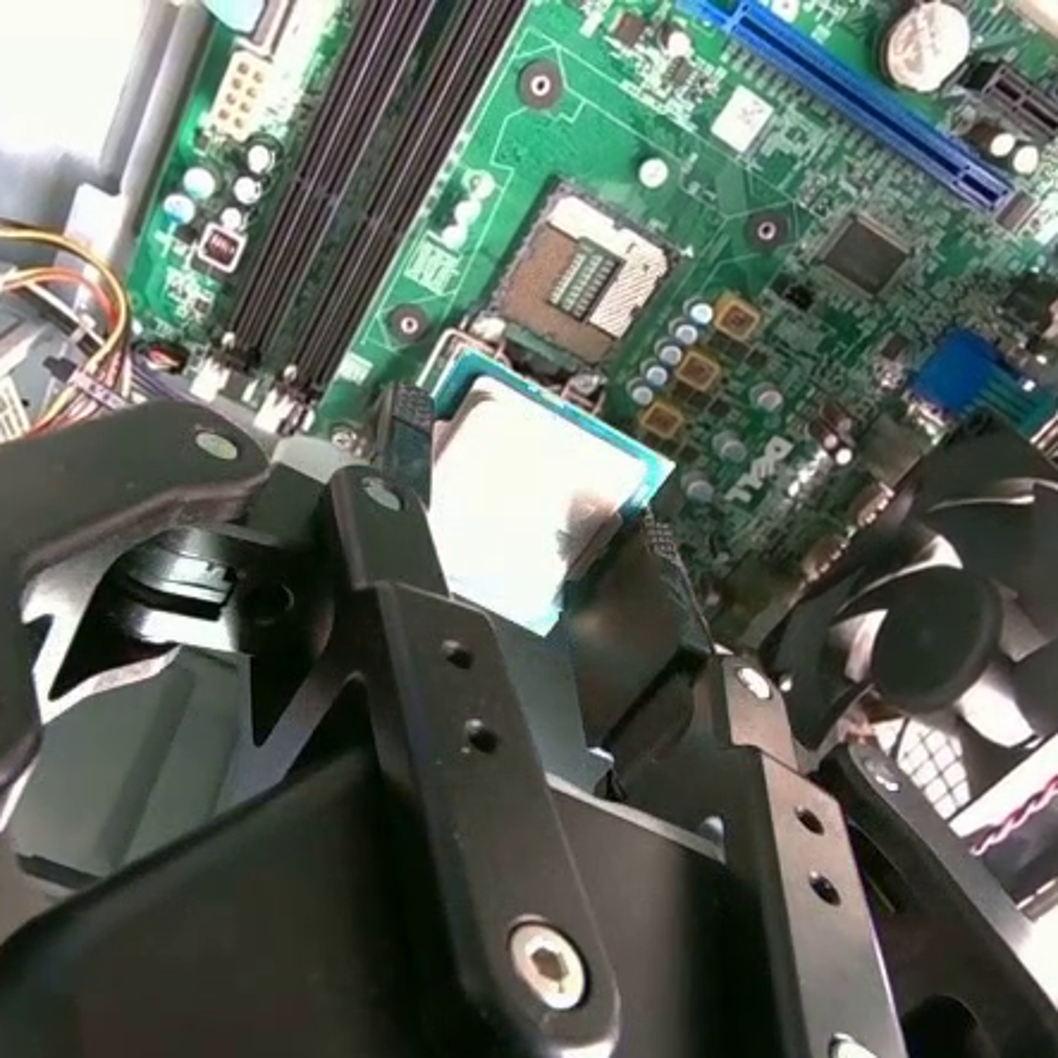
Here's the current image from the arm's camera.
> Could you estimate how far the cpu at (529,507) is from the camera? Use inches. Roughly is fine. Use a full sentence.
The cpu at (529,507) lies at roughly 6 inches from the camera.
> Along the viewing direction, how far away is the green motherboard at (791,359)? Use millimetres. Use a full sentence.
The z-distance from the camera to the green motherboard at (791,359) is 285 millimetres.
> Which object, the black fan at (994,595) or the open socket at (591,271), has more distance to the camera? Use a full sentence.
Of the pair the black fan at (994,595) and the open socket at (591,271), the one farther out is the open socket.
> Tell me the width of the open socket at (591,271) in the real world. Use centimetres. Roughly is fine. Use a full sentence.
The real-world width of the open socket at (591,271) is close to 4 centimetres.
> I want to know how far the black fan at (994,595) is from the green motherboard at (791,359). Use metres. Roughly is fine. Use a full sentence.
Measured point to point, the black fan at (994,595) and the green motherboard at (791,359) are 0.10 metres apart.
